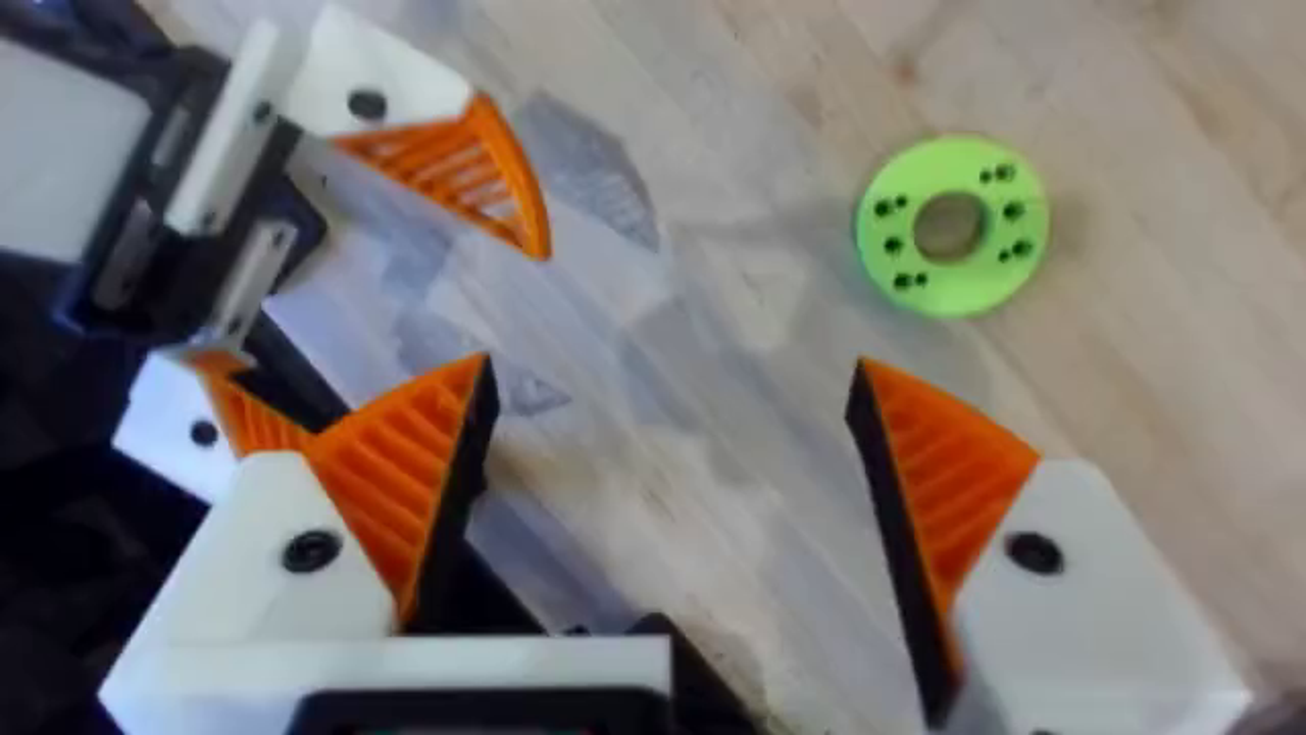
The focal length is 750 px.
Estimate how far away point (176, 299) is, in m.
0.255
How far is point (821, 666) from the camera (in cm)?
44.1
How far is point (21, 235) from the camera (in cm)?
21.2
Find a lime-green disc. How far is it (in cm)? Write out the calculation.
Pixel: (960, 164)
Endpoints: (885, 293), (1021, 158)
Apparent span = √((1021 − 885)² + (293 − 158)²) = 192 px
True span ≈ 8.8 cm
Depth = focal length × true span ÷ apparent span = 750 × 8.8 ÷ 192 = 34.4 cm
